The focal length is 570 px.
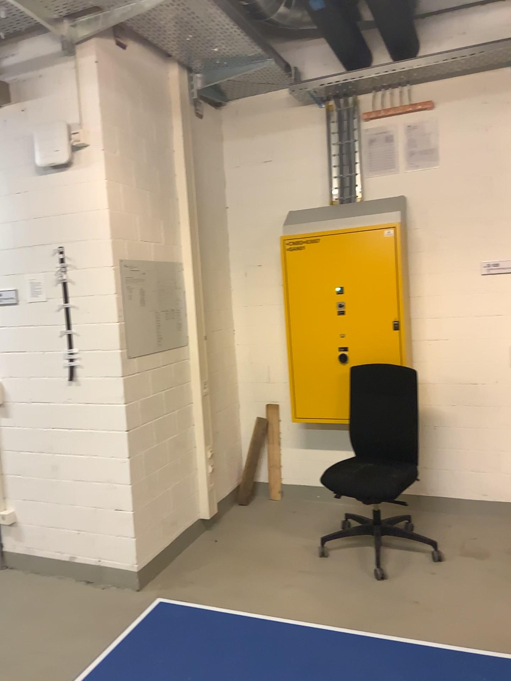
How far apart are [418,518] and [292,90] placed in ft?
9.91

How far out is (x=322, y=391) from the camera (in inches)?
151

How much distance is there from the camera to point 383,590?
116 inches

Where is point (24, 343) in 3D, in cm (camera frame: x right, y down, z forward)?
(-133, 6, 326)

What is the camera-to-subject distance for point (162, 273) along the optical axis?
3.40 meters

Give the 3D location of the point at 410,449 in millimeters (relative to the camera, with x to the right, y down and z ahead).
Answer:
(973, 729, 3539)

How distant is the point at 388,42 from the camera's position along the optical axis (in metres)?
3.41

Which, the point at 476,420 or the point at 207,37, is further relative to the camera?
the point at 476,420

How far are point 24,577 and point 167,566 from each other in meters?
0.84

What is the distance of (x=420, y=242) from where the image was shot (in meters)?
3.81

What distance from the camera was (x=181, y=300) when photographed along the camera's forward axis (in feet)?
11.7

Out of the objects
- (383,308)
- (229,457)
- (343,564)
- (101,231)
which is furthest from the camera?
(229,457)

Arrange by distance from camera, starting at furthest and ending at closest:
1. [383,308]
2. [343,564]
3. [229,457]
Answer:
[229,457] → [383,308] → [343,564]

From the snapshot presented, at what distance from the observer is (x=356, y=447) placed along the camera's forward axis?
142 inches

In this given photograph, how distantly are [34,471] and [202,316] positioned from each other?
1.45 m

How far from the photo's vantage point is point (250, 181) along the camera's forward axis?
4238 mm

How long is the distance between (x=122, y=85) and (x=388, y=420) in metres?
2.52

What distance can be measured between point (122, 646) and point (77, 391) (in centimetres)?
192

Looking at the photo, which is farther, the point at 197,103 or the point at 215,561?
the point at 197,103

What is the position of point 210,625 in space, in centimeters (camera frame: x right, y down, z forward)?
(-11, 75, 145)

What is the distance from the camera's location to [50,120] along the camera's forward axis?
9.95 ft

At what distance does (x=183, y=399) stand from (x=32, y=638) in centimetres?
152

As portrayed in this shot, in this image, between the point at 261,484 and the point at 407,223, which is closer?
the point at 407,223
